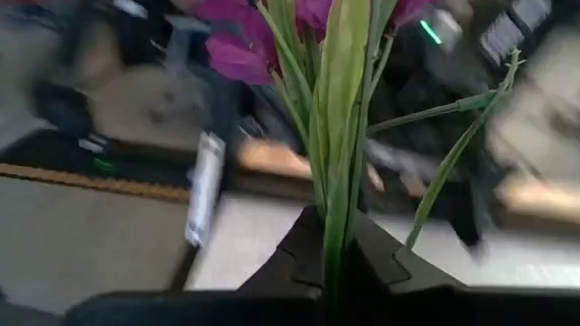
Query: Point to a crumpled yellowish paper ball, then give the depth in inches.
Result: no crumpled yellowish paper ball in view
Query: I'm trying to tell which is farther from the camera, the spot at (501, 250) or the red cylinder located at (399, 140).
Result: not in the image
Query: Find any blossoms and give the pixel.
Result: (257, 38)
